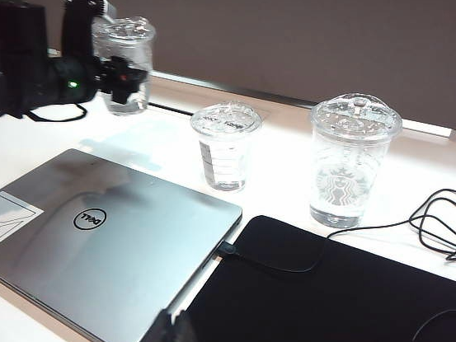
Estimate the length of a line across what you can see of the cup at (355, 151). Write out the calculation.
True size ≈ 16.1 cm
Edge pixels: (355, 93), (355, 225)
Apparent size = 225 - 93 = 132 px
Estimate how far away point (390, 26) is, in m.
0.594
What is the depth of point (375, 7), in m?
0.588
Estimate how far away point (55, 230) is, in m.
0.461
